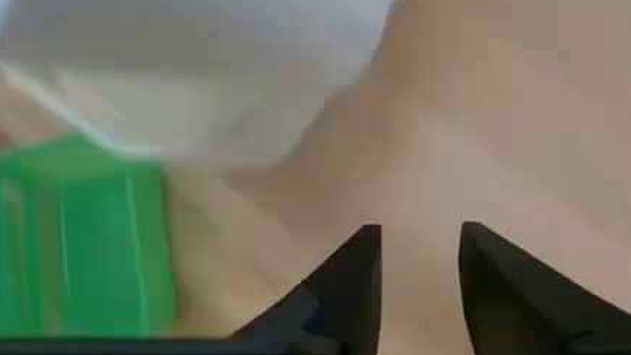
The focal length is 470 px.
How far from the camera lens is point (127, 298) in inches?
15.02

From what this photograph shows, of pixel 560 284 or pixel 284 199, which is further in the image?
pixel 284 199

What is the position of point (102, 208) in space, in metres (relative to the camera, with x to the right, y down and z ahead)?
(-0.168, 0.024, 0.400)

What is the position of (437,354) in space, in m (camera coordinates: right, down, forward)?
(0.085, 0.122, 0.321)

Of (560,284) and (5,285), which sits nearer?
(560,284)

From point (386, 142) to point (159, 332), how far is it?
0.677ft

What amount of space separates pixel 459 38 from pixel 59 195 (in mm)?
346

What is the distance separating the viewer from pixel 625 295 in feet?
0.974

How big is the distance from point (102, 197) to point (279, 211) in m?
0.148

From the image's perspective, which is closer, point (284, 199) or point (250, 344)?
point (250, 344)

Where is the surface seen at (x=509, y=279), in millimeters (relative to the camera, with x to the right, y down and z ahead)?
(31, 16, 73)

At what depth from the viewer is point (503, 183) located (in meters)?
0.329

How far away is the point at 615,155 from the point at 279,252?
25.4 cm

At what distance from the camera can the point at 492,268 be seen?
0.078m

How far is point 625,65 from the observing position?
0.319m

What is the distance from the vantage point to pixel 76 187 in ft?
1.344

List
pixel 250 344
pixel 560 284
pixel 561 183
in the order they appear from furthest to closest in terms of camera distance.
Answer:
pixel 561 183 → pixel 560 284 → pixel 250 344

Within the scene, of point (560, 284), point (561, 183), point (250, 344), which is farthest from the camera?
point (561, 183)

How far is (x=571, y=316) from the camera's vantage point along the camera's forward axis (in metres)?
0.061

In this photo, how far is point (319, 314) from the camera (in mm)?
65

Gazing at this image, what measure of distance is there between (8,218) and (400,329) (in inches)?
11.69

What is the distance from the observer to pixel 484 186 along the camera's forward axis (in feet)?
1.091

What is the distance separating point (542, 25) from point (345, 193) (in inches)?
7.82
